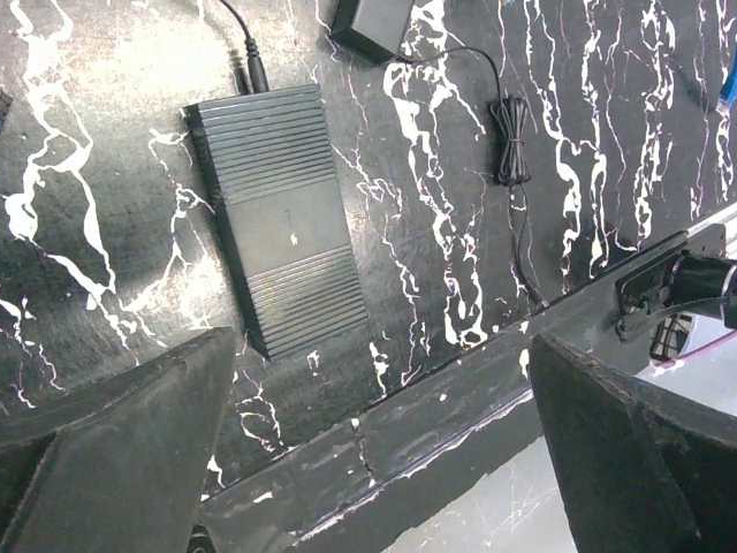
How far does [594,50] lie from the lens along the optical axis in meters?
0.404

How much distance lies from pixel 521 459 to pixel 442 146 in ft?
0.958

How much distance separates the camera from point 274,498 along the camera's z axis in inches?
12.98

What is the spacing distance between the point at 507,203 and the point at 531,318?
107 mm

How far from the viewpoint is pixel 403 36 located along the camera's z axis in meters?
0.285

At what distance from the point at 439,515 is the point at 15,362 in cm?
32.2

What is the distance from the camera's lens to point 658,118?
0.466 metres

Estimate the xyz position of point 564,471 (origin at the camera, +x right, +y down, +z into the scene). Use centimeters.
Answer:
(4.9, 4.9, 12.2)

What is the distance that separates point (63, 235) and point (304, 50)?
0.524ft

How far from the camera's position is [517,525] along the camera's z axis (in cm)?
46.5

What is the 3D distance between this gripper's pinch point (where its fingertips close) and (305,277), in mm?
137

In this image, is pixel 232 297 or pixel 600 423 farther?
pixel 232 297

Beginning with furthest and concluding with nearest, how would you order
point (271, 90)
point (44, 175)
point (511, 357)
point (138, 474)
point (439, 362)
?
point (511, 357) → point (439, 362) → point (271, 90) → point (44, 175) → point (138, 474)

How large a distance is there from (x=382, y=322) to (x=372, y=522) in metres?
0.156

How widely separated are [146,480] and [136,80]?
0.211m

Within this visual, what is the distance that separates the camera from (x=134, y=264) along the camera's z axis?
0.259 metres

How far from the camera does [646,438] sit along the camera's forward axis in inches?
3.21

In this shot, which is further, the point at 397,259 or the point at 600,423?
the point at 397,259

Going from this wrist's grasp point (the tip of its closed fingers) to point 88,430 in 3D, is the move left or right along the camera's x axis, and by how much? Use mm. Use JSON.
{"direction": "left", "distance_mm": 48}

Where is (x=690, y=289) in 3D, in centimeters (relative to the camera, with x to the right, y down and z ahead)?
(32.5, 1.3, 48.6)

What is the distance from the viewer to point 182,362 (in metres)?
0.116

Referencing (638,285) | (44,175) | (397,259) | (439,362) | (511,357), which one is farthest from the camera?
(638,285)

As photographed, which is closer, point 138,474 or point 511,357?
point 138,474

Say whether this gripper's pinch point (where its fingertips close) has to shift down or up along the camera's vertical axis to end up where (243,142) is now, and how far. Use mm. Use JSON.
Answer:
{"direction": "up", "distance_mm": 86}

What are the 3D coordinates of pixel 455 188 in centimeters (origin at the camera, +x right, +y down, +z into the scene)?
(6.3, -6.3, 35.6)

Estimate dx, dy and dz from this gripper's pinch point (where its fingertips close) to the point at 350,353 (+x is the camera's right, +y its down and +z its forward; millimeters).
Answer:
(-15, 32, 187)

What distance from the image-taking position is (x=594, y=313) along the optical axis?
18.47 inches
